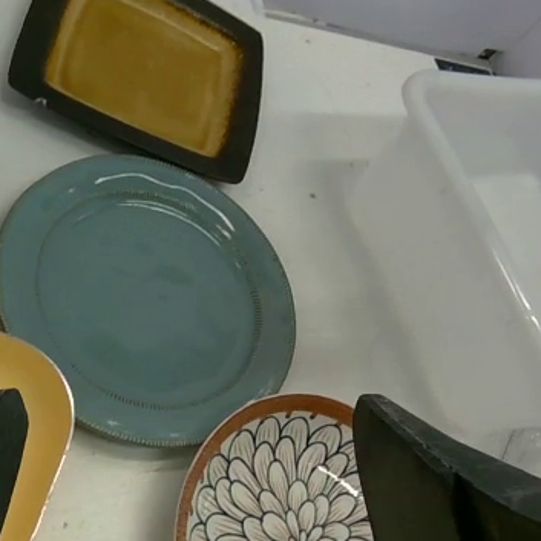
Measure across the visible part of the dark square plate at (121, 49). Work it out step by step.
Real size ≈ 19.9 cm
Edge pixels: (30, 10), (258, 108)
Size in pixels = √((258 − 30)² + (108 − 10)²) = 248 px
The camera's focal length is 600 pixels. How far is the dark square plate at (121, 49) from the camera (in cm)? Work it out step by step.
Depth = focal length × real size / size in pixels = 600 × 19.9 / 248 = 48.1 cm
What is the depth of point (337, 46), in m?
0.664
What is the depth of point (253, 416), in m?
0.399
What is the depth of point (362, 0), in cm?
69.9
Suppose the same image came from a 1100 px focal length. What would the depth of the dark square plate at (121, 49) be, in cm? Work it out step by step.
Depth = focal length × real size / size in pixels = 1100 × 19.9 / 248 = 88.3 cm
